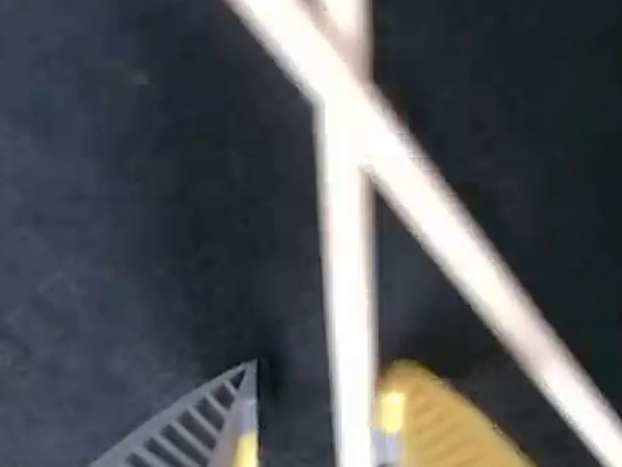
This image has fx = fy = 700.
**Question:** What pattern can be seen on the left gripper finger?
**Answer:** Ribs with dark gaps between them

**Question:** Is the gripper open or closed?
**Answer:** Open

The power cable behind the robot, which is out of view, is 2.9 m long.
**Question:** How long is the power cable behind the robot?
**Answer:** 2.9 m

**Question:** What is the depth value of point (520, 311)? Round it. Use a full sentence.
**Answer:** Point (520, 311) has a depth from the camera of 11 cm.

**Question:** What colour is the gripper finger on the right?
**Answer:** The right gripper finger is orange-yellow.

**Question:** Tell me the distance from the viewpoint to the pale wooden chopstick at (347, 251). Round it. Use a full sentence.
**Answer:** The camera sees the pale wooden chopstick at (347, 251) at a depth of 10 cm.

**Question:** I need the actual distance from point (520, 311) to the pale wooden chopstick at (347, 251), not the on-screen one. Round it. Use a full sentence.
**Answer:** The segment joining point (520, 311) and the pale wooden chopstick at (347, 251) has a length of 3 cm.

